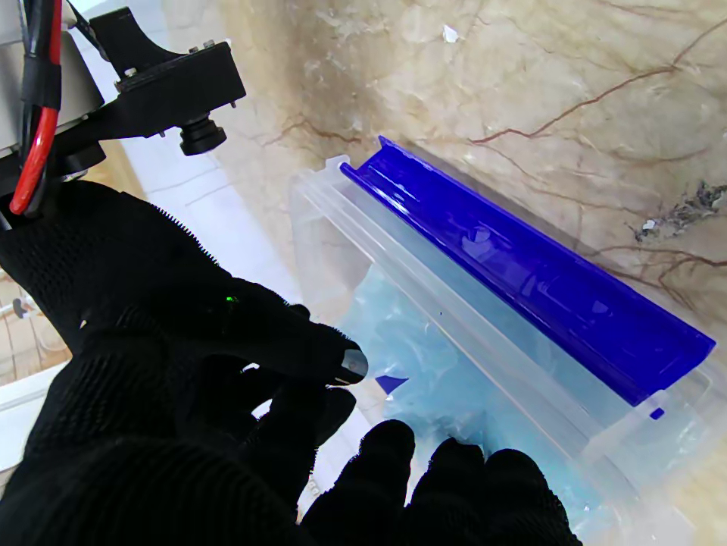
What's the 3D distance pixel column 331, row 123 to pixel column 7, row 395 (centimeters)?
47.6 cm.

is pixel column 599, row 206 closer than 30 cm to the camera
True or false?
True.

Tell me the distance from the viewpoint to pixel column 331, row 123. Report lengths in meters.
0.302 m.

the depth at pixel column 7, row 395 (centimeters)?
43.7 cm.

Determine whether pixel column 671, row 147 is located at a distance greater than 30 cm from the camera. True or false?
False.

